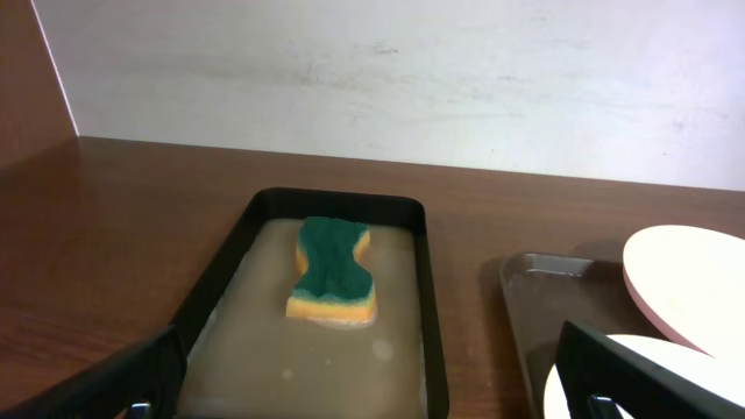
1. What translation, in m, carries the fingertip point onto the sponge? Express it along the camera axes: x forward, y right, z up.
(0.213, -0.032, -0.037)
